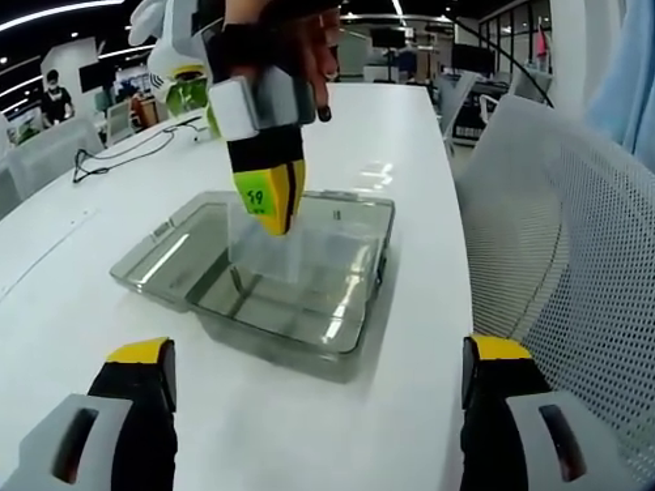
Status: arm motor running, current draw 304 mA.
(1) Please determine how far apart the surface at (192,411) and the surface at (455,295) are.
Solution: Approximately 8.6 inches.
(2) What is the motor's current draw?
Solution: 304 mA
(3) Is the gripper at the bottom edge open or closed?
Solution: The gripper is open, with its two fingers wide apart.
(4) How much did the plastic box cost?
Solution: Can't tell from the photo.
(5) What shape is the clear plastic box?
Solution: Rectangular
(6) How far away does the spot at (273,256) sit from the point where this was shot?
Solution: Approximately 7.4 inches.
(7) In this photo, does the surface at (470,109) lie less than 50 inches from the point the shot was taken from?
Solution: No.
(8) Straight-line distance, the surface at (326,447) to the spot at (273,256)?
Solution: Approximately 5.1 inches.
